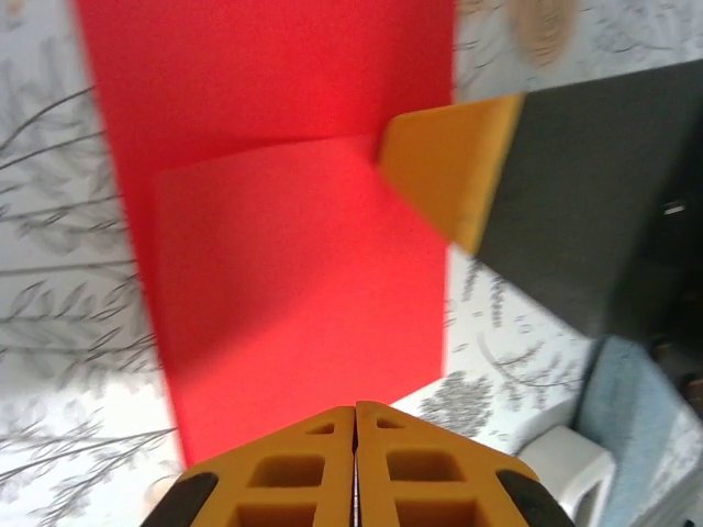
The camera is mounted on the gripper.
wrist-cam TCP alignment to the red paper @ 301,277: 0.6 in to the left, 0.7 in up
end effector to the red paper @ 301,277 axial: 1.4 in
